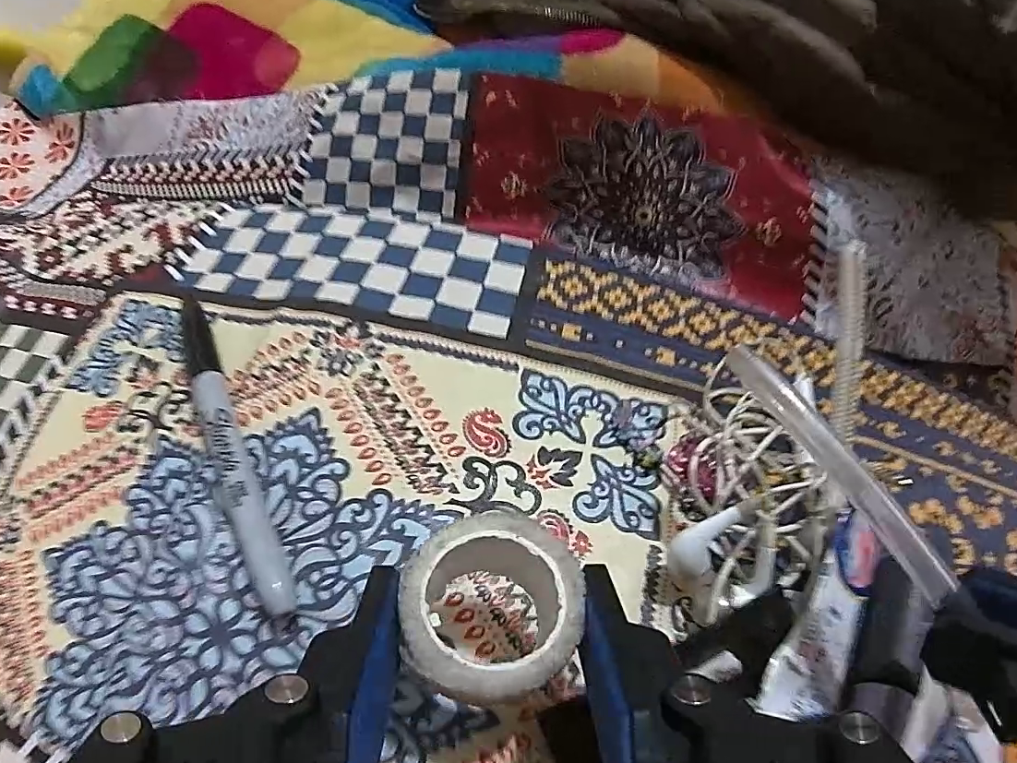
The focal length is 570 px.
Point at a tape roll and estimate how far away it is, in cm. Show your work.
Location: (502, 543)
Edges: (400, 608), (583, 608)
Size in pixels = 583 - 400 = 183 px
Actual size: about 3.4 cm
Distance = focal length * actual size / size in pixels = 570 * 3.4 / 183 = 10.6 cm
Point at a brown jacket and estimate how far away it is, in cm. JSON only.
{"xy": [892, 35], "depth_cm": 18.5}
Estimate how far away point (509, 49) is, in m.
0.26
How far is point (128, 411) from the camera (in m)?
0.17
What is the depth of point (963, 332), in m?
0.26
